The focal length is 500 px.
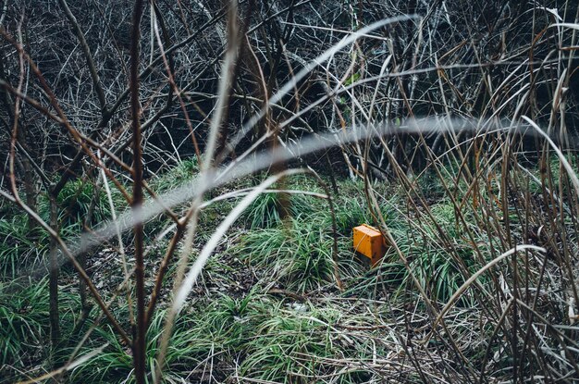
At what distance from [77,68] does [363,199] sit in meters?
3.45

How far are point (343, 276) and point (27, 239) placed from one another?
2.41 meters

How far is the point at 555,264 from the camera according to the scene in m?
1.86

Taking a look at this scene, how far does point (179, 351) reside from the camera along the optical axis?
2.52 metres

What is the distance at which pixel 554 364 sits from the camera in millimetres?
1597

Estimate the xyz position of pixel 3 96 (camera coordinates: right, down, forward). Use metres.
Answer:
(-1.50, -0.50, 2.63)

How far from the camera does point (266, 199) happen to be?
4172 millimetres

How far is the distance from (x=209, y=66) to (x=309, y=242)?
156cm

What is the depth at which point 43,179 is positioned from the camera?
8.07 feet

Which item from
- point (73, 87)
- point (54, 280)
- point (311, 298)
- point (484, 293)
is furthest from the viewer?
point (73, 87)

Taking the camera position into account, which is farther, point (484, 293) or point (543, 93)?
point (543, 93)

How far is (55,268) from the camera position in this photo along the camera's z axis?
7.84 feet

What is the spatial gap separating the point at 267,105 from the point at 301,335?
1922mm

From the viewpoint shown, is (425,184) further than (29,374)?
Yes

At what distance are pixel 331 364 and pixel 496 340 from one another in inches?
27.6

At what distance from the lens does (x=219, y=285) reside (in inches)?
130

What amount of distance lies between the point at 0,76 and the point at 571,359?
2543 millimetres

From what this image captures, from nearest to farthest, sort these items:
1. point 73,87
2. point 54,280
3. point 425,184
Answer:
point 54,280, point 425,184, point 73,87

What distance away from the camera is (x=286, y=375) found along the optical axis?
7.68 feet

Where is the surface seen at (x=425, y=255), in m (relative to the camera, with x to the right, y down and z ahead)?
(0.83, 0.39, 3.09)

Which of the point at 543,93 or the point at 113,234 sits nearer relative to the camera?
the point at 113,234

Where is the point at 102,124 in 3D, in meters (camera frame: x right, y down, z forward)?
(-0.86, -0.31, 2.30)

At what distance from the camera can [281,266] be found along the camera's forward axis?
3.36m
